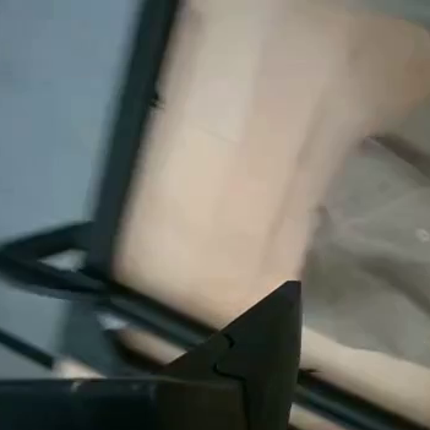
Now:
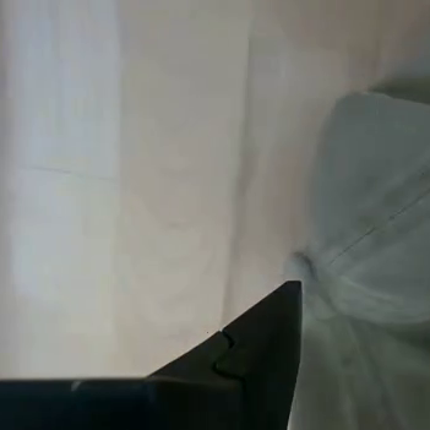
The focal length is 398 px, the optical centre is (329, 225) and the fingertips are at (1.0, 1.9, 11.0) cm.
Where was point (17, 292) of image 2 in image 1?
[166, 193]
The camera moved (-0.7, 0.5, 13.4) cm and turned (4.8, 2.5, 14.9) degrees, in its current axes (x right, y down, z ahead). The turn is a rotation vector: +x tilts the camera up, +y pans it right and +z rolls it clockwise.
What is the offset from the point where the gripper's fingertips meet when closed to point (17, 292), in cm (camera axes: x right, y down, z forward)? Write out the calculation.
In image 1: (166, 193)
Lens distortion: small
With the camera's turn undone = (166, 193) rotated by (-4.8, -2.5, -14.9) degrees = (147, 272)
Disparity in x = 147 − 17 = 130 px
Pixels from centre = 147 − 329 = -182 px
Depth = (focal length × move right − pixels from centre × move ahead) / disparity = (398 × (-0.7) − (-182) × 13.4) / 130 = (-278.6 − (-2438.8)) / 130 = 2160.2 / 130 = 16.6 cm
Right of the camera ≈ -13.2 cm
Down from the camera ≈ 2.8 cm
From the fingertips = (right, down, depth) − fingertips = (-13.2, 2.8, 16.6) − (1.0, 1.9, 11.0) = (-14.2, 0.9, 5.6) cm
Would closing now pinch that exact spot? no
